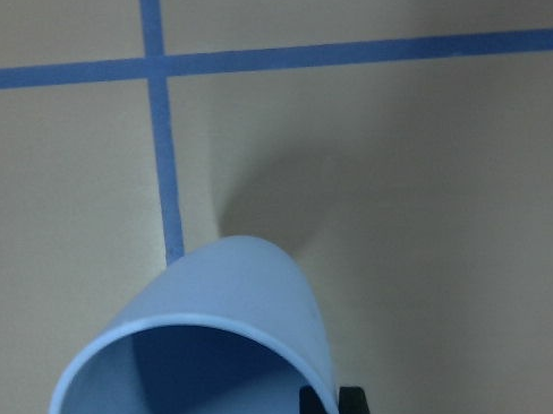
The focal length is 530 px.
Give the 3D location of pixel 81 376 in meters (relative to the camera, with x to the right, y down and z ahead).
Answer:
(-0.054, 0.047, 0.145)

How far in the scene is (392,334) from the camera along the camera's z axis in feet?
0.966

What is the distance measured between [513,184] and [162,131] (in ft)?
0.613

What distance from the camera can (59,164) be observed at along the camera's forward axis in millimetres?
291

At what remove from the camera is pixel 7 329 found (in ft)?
1.026

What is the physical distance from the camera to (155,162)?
0.952ft

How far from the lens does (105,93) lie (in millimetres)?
281

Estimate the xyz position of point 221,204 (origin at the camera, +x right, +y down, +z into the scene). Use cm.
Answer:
(-3.0, -0.1, 28.6)

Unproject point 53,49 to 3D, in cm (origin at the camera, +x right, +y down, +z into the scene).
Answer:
(-11.5, -8.2, 27.9)

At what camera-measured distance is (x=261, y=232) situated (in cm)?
28.7

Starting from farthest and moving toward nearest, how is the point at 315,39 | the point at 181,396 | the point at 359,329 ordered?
the point at 359,329 > the point at 315,39 > the point at 181,396

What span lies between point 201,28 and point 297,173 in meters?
0.088

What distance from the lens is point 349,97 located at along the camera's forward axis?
0.271 meters

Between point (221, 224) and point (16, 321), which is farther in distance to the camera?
point (16, 321)

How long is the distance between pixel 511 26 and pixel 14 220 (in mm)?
282

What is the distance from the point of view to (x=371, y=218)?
283 mm

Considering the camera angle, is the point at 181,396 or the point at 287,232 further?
the point at 287,232

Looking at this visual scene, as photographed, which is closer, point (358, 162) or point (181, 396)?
point (181, 396)

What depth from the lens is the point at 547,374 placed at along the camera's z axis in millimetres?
290

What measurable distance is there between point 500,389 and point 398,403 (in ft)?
0.192

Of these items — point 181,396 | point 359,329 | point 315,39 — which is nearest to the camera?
point 181,396

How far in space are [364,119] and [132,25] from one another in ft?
0.418

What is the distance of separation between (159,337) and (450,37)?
0.197 m
